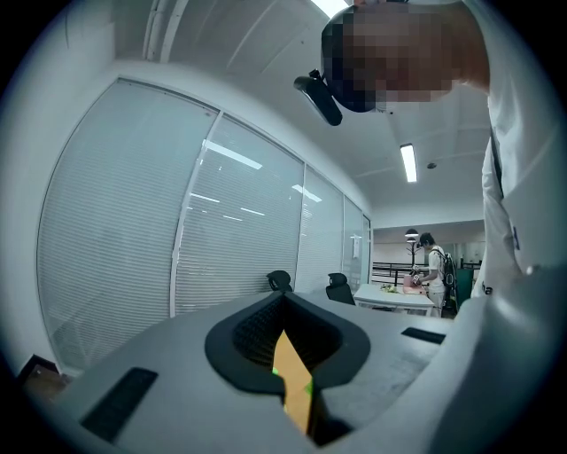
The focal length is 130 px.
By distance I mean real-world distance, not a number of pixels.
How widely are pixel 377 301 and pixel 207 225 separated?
1917mm

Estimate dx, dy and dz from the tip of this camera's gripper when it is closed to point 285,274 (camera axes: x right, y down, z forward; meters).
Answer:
(0.016, 0.369, 1.038)

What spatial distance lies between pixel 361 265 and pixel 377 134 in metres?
2.777

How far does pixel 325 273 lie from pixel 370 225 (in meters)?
2.749

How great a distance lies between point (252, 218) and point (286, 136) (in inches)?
43.34

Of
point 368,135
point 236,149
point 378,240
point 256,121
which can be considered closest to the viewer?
point 236,149

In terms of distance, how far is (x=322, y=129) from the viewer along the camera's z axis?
2.019 meters

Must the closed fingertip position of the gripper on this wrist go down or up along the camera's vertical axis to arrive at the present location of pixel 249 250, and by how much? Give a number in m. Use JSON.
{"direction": "down", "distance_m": 0.137}

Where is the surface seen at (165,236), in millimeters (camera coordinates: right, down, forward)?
(-731, 59, 674)

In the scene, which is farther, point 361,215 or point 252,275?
point 361,215

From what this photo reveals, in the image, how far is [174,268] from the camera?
0.687 metres

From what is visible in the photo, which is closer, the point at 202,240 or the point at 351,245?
the point at 202,240

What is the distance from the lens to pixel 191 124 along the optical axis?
757mm

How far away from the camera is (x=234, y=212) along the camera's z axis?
985 millimetres

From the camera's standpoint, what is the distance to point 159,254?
639 millimetres

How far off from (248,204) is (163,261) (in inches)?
28.81

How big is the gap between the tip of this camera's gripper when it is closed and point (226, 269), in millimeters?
950

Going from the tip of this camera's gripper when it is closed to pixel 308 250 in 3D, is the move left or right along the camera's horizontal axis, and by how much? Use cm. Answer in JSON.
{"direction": "right", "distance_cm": 29.1}

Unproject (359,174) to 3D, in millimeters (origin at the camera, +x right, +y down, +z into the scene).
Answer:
(1890, -1307, 2937)

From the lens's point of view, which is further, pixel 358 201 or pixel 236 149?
pixel 358 201

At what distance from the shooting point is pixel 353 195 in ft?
8.592

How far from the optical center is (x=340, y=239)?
2083mm

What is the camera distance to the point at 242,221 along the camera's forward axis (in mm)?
1023

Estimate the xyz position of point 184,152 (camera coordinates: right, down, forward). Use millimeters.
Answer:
(-690, -520, 746)

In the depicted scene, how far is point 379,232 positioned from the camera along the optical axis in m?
3.776

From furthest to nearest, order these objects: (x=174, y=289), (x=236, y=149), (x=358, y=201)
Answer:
(x=358, y=201)
(x=236, y=149)
(x=174, y=289)

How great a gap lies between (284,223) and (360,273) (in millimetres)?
2485
